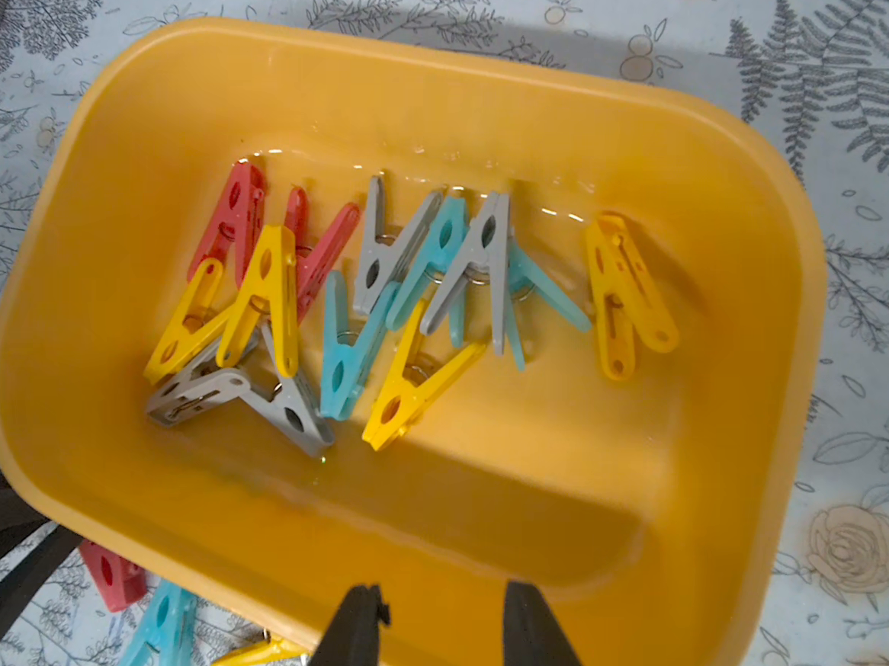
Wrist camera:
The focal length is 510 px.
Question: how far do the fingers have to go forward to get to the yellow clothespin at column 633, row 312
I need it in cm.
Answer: 10 centimetres

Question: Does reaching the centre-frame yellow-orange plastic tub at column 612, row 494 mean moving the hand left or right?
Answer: right

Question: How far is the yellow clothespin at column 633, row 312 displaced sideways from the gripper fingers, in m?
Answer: 0.07 metres right

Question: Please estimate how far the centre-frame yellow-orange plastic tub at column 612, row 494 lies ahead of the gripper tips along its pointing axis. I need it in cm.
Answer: 8 centimetres

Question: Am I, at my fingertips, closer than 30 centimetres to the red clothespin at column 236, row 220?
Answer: yes

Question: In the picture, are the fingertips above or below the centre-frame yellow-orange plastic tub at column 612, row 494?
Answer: below

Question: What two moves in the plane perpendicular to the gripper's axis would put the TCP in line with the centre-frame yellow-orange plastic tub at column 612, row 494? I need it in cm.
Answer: 6 centimetres right / 5 centimetres down

